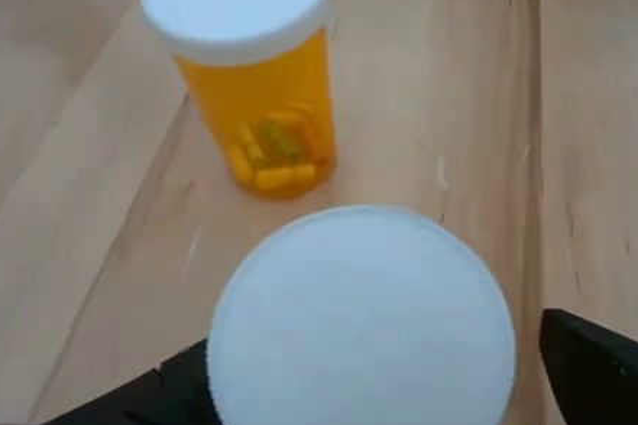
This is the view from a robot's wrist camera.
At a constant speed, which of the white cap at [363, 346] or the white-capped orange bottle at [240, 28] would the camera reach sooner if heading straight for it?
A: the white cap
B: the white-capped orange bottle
A
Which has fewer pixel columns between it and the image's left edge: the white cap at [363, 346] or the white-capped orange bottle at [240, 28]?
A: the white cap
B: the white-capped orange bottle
B
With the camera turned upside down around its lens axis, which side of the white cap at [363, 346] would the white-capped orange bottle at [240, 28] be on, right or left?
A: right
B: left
A
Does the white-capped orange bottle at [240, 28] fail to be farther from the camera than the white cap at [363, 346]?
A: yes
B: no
B
